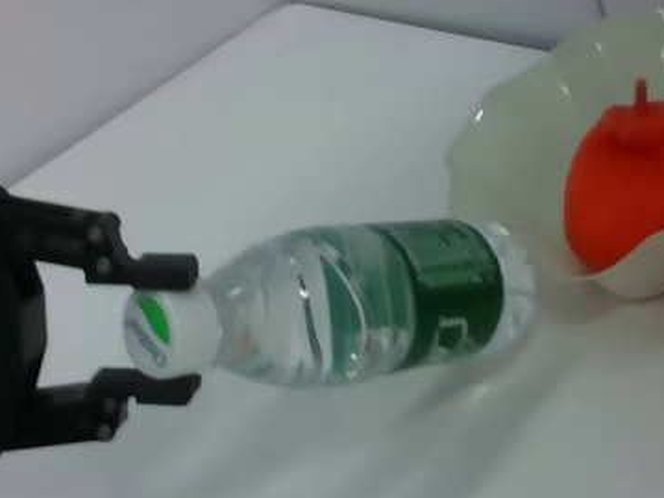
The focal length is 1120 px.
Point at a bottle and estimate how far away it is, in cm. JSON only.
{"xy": [363, 302], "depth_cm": 42.3}
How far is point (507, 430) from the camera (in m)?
0.48
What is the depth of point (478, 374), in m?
0.52
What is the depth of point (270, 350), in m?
0.41
